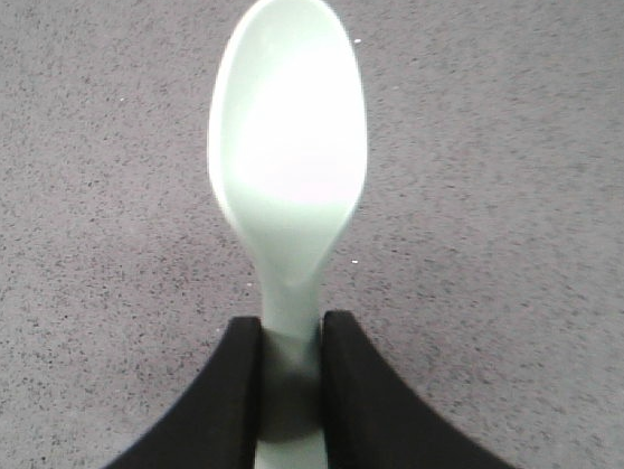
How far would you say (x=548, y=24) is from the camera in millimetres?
460

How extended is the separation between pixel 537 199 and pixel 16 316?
1.230 feet

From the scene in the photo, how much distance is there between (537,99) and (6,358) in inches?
16.83

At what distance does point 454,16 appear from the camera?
46.0cm

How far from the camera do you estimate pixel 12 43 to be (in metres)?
0.435

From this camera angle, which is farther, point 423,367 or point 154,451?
point 423,367

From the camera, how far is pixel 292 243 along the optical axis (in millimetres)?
117

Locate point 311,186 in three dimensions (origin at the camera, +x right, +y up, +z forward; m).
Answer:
(0.000, 0.010, 0.116)

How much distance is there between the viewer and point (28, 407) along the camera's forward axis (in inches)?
13.95

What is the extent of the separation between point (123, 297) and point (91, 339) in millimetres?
34

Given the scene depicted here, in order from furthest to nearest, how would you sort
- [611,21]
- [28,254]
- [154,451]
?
[611,21], [28,254], [154,451]

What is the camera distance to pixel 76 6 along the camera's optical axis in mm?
449

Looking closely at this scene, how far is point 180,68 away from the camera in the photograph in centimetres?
43.5

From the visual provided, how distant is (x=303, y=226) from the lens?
117mm

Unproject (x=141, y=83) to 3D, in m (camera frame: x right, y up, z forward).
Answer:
(-0.135, 0.119, 0.430)

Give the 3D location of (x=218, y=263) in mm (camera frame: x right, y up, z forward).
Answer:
(-66, -21, 389)

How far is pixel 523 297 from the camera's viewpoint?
39.1 cm

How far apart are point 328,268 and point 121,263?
0.145 metres

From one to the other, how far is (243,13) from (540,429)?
1.236 feet

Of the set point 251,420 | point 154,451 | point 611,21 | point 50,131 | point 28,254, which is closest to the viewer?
point 154,451

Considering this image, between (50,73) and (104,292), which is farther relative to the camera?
(50,73)

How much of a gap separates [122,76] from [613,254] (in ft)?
1.274

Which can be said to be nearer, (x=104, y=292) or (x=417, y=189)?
(x=104, y=292)
